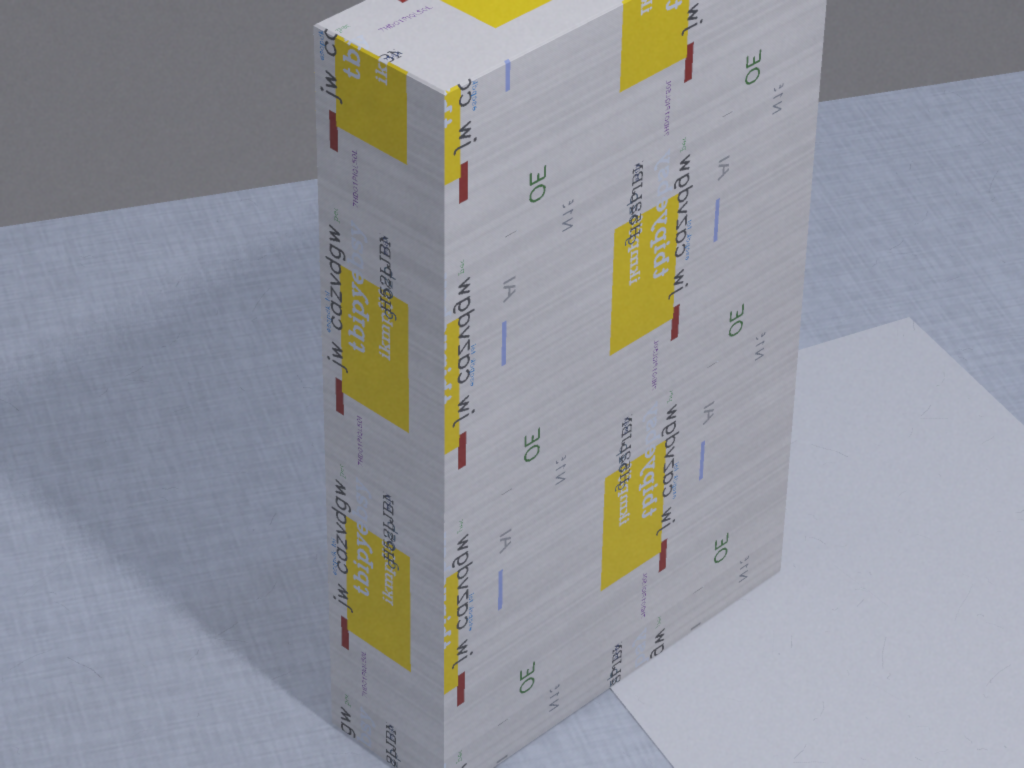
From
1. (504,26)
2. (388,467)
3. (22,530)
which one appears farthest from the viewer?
(22,530)

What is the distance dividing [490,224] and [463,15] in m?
0.067

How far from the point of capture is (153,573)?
1.264 m

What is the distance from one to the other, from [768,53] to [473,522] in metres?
0.190

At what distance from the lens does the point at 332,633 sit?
1.166m

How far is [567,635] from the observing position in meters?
1.172

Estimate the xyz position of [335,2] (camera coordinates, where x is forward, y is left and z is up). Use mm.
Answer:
(3373, 185, 399)

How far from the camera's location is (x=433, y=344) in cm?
104.5

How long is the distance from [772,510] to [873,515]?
71mm

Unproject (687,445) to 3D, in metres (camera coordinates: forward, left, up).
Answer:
(1.176, -0.064, -0.022)

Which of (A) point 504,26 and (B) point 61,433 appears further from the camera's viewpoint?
(B) point 61,433

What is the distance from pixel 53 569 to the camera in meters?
1.265

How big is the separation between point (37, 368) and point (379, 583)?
0.300 m

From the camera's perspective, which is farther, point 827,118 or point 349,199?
point 827,118

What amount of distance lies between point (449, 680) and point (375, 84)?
0.232 m

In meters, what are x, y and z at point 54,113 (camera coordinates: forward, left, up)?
(3.187, 0.452, 0.267)

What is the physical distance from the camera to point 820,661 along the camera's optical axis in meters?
1.225

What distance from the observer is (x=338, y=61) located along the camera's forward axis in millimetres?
1017

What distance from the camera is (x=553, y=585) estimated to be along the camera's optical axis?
3.776ft

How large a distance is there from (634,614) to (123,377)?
28.4cm

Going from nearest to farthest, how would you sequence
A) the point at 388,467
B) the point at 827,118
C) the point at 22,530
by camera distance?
the point at 388,467
the point at 22,530
the point at 827,118

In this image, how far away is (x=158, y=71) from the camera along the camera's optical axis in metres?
3.255

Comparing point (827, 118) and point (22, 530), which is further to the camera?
point (827, 118)
